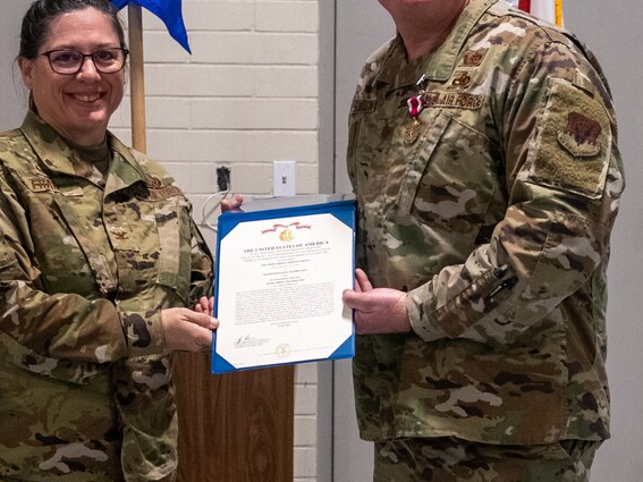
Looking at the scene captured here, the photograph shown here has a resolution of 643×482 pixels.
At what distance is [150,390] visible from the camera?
2.19 meters

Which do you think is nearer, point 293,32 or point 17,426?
point 17,426

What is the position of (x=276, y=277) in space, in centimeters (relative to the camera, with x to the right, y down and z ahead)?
(-8, 6, 211)

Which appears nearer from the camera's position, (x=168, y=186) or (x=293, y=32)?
(x=168, y=186)

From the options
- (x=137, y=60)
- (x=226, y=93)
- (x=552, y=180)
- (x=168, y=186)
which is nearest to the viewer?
(x=552, y=180)

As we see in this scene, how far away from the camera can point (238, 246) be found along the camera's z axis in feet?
7.04

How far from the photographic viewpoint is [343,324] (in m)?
2.05

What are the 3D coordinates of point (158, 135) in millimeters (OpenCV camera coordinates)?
(-528, -341, 3901)

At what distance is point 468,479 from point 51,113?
987 mm

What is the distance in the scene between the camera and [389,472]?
2.18 m

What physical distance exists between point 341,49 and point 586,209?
2132mm

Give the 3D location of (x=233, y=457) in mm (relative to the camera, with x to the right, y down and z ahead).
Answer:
(-273, 668, 3728)

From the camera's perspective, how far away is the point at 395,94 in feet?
7.10

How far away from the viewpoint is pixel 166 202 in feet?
7.53

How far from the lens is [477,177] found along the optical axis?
6.68 ft

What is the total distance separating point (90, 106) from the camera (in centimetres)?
218

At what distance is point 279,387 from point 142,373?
1.59 meters

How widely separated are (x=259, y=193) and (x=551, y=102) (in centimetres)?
208

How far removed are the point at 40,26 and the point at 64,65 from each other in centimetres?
9

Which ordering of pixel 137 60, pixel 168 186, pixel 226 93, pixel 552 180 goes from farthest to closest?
pixel 226 93 → pixel 137 60 → pixel 168 186 → pixel 552 180

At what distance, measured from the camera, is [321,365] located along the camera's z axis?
404 centimetres

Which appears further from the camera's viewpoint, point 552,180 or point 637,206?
point 637,206

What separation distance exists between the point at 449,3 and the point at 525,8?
132cm
